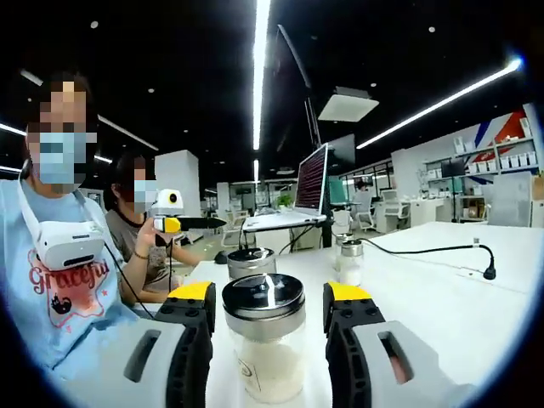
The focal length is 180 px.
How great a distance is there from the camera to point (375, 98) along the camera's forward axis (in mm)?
2380

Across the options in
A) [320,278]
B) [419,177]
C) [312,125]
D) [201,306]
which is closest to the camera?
[201,306]

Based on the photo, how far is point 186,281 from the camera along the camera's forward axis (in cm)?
37.8

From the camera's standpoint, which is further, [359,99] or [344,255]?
[359,99]

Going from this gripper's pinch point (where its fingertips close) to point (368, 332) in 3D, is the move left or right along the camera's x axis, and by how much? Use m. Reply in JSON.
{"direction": "right", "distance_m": 0.023}

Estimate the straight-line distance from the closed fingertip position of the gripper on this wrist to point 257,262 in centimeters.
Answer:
5.0

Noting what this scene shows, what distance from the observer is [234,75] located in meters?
1.981

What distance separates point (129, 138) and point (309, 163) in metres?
4.131

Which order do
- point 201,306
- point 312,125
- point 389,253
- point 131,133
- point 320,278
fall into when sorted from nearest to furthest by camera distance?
point 201,306
point 320,278
point 389,253
point 312,125
point 131,133

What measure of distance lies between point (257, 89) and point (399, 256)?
8.187 feet

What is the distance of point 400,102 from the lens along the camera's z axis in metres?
2.402

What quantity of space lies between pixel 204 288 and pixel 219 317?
204 mm

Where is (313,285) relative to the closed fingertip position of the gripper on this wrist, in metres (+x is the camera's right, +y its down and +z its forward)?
(0.079, 0.117, 0.212)

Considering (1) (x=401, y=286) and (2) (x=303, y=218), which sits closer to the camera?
(1) (x=401, y=286)

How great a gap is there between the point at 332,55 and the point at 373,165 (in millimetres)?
4302

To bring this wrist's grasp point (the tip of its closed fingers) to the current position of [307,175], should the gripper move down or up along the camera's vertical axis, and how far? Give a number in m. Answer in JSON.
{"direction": "up", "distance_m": 0.172}

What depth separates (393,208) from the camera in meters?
2.993

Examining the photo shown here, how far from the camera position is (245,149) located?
15.690ft

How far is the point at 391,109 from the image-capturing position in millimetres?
2716

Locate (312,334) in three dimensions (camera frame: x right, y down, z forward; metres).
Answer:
(0.056, 0.174, 0.186)

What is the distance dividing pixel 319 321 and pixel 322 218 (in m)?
0.358

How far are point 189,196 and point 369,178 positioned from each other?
17.015 feet

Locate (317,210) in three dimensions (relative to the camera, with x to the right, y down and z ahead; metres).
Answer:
(0.151, 0.024, 0.560)

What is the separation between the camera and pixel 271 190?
5.161 m

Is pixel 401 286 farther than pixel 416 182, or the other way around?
pixel 416 182

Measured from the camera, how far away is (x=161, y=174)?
12.359 ft

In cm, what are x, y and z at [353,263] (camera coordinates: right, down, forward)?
(15.8, 11.6, 30.1)
